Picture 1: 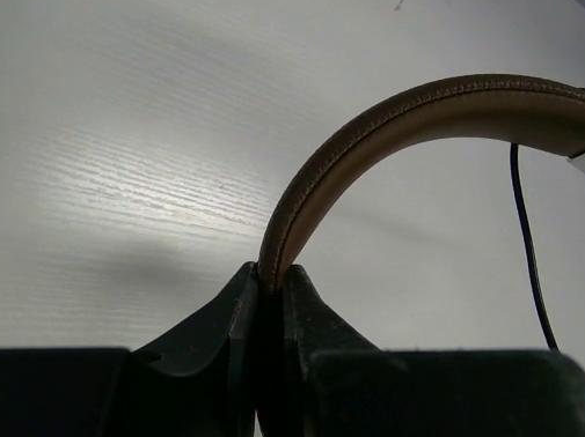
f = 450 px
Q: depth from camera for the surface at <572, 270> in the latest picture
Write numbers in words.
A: Fifty-one centimetres
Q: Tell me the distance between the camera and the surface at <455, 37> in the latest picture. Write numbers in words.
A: Forty-four centimetres
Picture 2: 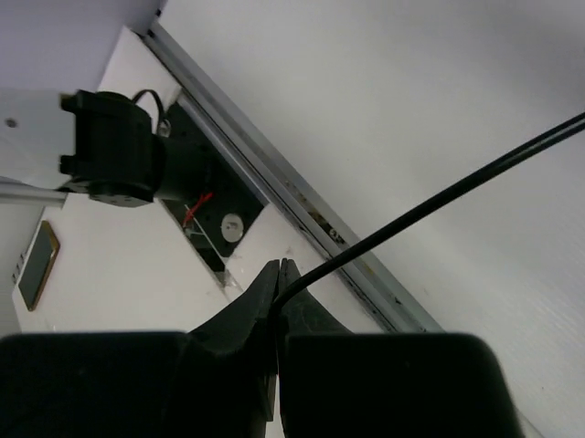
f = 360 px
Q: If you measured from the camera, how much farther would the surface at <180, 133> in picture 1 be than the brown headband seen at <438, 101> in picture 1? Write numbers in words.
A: Fourteen centimetres
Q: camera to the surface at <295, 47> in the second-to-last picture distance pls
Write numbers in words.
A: Thirty-three centimetres
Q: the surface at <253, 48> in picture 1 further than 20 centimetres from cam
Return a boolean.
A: True
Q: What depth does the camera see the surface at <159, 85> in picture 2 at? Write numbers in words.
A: Forty-five centimetres
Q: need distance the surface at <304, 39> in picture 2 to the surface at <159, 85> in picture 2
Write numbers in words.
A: Twenty-two centimetres
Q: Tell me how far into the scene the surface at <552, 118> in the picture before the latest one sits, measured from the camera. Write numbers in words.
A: Thirteen centimetres
